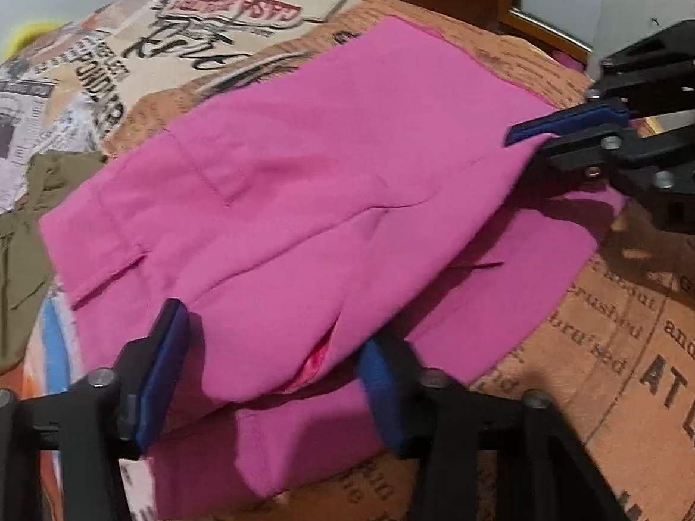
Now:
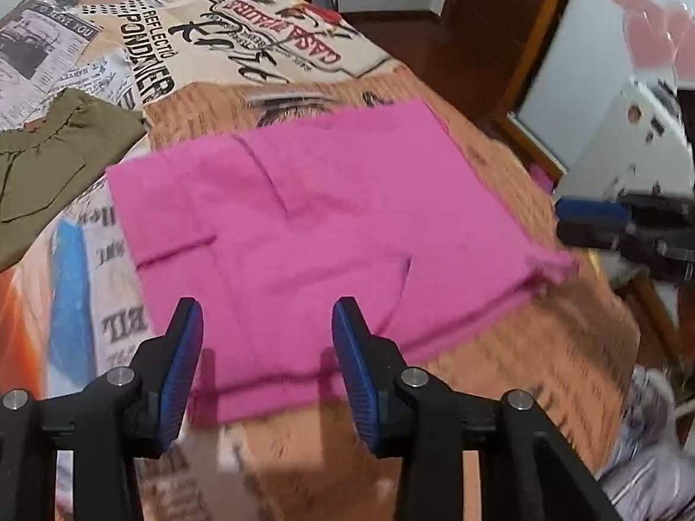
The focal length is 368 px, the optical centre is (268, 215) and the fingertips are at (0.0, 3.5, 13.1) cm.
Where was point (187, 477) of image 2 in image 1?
out of view
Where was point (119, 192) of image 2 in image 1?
[50, 235]
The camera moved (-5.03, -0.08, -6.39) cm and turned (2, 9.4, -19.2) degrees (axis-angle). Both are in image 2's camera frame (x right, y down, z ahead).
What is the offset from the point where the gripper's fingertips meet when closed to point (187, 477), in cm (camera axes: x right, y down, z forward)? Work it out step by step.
In image 1: out of view, so can't triangulate
Estimated depth: about 13.5 cm
Right of the camera: about -3.7 cm
Down from the camera: about 12.1 cm
Offset = (right, down, depth) - fingertips = (-3.7, 12.1, 13.5) - (0.0, 3.5, 13.1) = (-3.7, 8.6, 0.4) cm
Between the fingers? no
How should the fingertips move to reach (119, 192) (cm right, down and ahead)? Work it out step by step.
In image 1: (50, 235)
Lens distortion: too large to triangulate
Estimated depth: about 23.1 cm
Right of the camera: about -9.9 cm
Down from the camera: about -1.5 cm
Offset = (right, down, depth) - fingertips = (-9.9, -1.5, 23.1) - (0.0, 3.5, 13.1) = (-9.9, -5.0, 10.0) cm
Between the fingers? no
